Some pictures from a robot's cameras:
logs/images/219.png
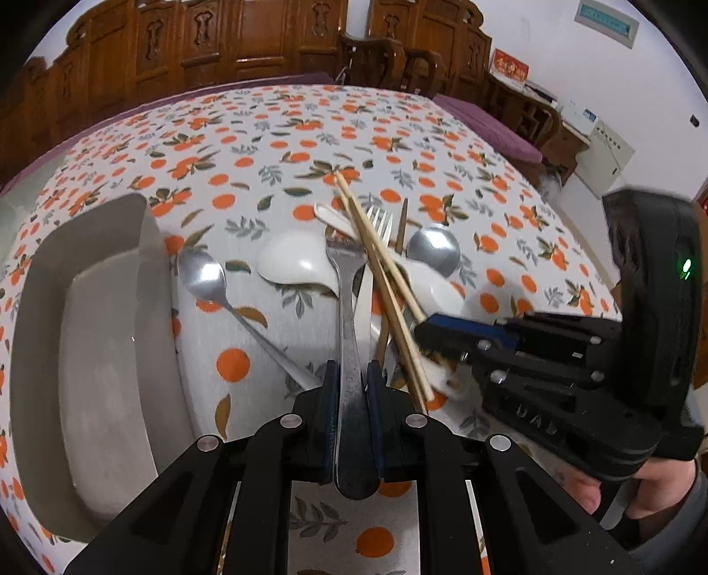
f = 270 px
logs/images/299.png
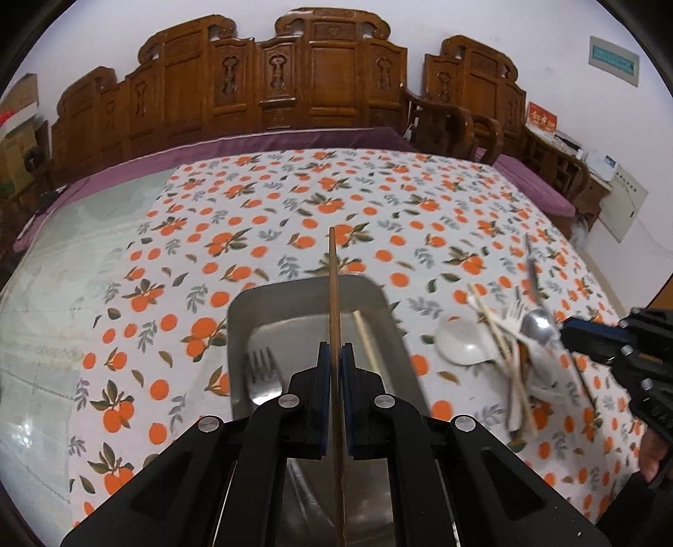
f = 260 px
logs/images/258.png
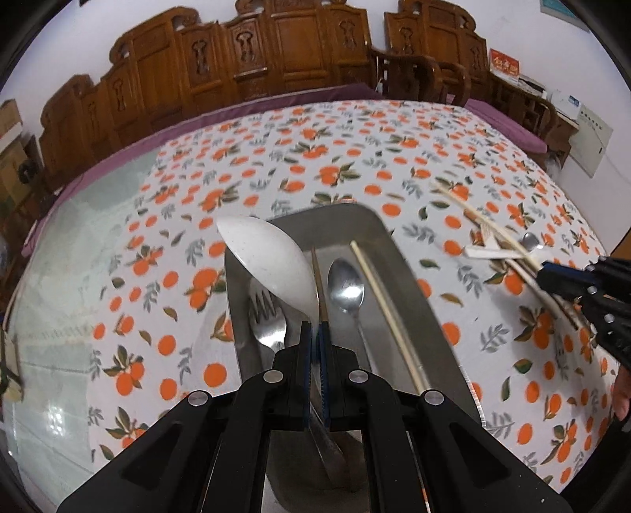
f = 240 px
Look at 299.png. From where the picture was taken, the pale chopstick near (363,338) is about 23.1 cm away.
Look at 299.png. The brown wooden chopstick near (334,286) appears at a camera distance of 14.8 cm.
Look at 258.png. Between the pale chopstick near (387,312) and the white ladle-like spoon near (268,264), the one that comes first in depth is the white ladle-like spoon.
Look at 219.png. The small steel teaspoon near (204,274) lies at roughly 16.3 cm from the camera.
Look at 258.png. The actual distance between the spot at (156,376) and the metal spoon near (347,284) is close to 19.1 cm.
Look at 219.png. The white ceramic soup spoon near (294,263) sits 17.7 cm from the camera.
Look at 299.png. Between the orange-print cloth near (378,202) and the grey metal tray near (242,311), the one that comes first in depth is the grey metal tray.
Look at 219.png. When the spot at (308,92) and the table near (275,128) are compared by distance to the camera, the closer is the table near (275,128).
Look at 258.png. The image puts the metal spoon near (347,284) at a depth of 18.9 cm.
